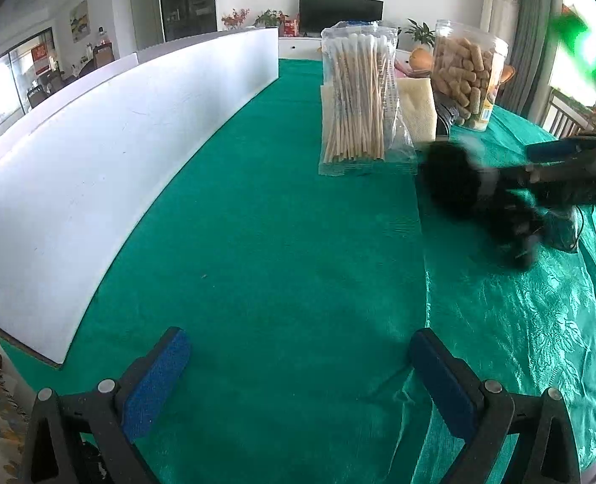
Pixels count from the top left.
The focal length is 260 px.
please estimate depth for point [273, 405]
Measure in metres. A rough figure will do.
0.09 metres
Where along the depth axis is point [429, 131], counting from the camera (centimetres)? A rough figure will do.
19 centimetres
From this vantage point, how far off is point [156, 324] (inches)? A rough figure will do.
4 inches
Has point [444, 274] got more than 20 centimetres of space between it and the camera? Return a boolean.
false
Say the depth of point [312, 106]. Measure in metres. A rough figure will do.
0.28 metres
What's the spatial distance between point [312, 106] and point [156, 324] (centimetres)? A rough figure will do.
27 centimetres
